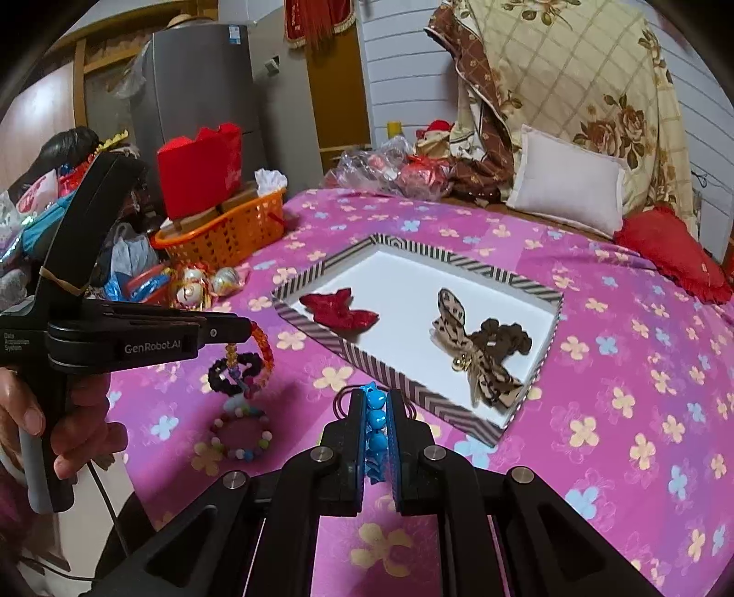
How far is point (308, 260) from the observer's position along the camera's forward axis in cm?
52.4

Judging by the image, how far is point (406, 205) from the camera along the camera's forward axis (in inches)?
28.95

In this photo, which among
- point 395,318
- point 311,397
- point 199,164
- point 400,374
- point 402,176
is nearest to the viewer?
point 400,374

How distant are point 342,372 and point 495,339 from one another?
6.77 inches

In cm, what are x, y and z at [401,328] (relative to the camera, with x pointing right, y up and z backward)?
(3.9, -0.2, -34.4)

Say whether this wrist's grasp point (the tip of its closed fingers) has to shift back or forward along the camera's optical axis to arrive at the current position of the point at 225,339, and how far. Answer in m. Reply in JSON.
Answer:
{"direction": "forward", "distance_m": 0.049}

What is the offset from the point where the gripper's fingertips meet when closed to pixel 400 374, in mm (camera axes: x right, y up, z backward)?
(26, -6, -115)

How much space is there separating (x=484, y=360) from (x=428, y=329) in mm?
97

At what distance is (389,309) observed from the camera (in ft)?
1.225

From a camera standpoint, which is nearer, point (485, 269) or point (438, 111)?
point (485, 269)

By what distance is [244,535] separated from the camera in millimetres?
48

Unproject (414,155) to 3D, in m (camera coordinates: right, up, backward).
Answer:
(0.167, 0.641, -0.916)

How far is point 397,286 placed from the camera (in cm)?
41.1

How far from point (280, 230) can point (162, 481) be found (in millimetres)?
577

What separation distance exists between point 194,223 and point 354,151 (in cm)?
67.0

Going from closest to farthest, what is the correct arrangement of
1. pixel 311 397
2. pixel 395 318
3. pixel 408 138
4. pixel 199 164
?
1. pixel 311 397
2. pixel 395 318
3. pixel 199 164
4. pixel 408 138

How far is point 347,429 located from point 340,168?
95.7cm

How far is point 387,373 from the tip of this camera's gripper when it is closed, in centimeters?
13.1

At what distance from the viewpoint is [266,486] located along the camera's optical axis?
2.49 inches

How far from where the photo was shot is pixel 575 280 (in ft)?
1.292

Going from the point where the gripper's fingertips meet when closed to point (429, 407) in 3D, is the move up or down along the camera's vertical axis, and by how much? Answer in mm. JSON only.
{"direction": "down", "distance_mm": 36}

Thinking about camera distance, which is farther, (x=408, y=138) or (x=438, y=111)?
(x=408, y=138)

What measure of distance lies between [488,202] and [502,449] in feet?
2.786

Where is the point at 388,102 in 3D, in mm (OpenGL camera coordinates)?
(88, 1023, -994)

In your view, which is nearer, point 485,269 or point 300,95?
point 485,269

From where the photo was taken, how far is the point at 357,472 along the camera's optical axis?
70mm

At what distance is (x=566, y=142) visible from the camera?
2.189ft
